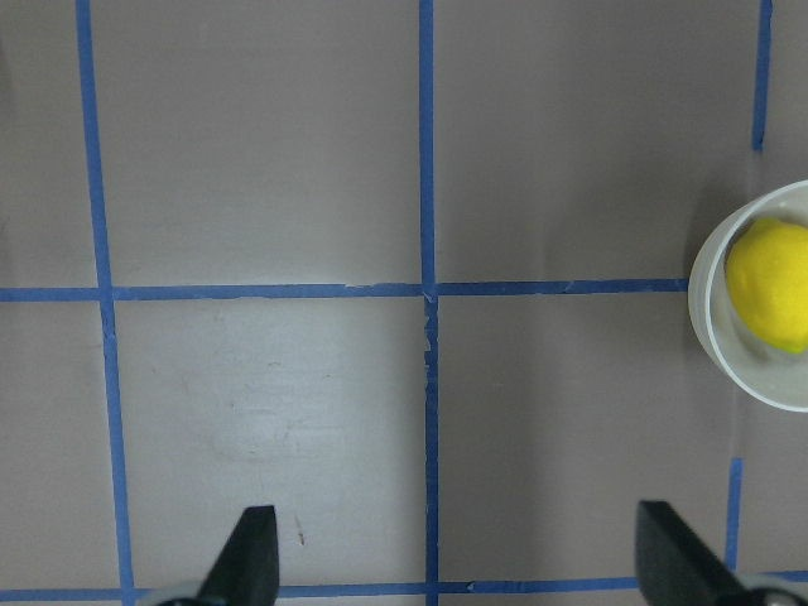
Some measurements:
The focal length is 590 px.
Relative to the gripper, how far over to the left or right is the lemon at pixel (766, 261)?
Right: 227 millimetres
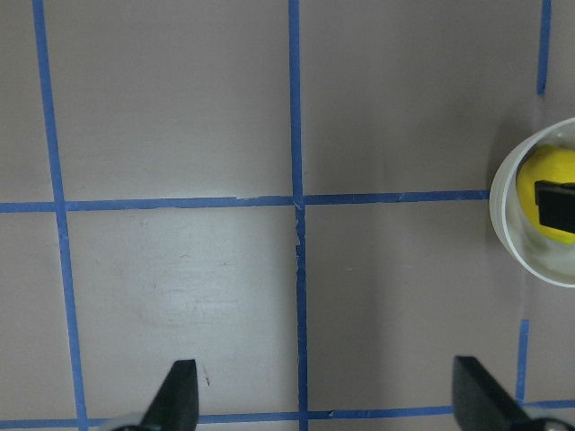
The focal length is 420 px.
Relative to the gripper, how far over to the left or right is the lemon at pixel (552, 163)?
Right: 223 millimetres
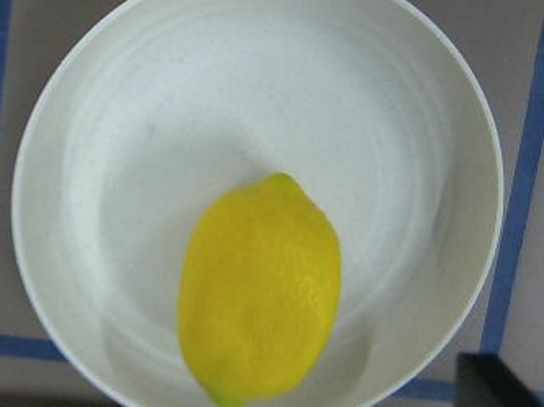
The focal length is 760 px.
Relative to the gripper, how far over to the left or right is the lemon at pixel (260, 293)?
Right: 23 millimetres
